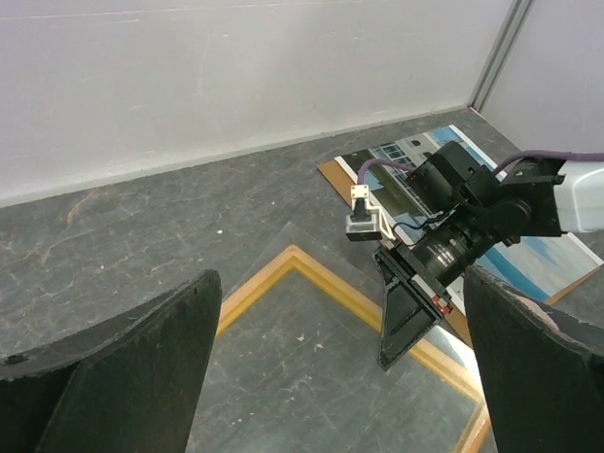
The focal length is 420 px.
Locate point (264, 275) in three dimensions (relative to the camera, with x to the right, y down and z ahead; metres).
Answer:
(-0.049, 0.066, 0.573)

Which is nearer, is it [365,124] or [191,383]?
[191,383]

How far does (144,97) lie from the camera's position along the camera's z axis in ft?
2.071

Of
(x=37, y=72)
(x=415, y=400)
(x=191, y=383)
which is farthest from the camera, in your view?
(x=37, y=72)

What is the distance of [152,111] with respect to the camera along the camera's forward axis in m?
0.650

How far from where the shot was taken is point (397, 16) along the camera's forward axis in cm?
70.7

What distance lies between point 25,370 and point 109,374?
0.050ft

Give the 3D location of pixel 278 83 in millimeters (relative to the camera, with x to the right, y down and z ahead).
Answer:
(-37, -239, 707)

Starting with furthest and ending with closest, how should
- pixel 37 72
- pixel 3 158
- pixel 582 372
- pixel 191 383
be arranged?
1. pixel 3 158
2. pixel 37 72
3. pixel 191 383
4. pixel 582 372

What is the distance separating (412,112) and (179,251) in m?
0.571

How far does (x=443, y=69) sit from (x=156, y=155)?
58.0cm

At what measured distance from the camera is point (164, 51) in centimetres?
59.6

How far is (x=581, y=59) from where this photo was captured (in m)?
0.712

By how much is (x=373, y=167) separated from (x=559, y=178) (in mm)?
422

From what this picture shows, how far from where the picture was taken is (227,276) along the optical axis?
0.579 meters

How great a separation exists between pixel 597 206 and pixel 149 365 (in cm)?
36.2

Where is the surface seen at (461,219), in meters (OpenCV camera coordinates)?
(0.168, -0.008, 0.428)

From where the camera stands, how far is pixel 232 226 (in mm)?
638

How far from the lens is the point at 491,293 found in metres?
0.115

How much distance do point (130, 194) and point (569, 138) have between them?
2.620 feet

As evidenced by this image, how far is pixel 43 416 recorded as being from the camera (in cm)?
6.6

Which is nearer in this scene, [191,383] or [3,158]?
[191,383]
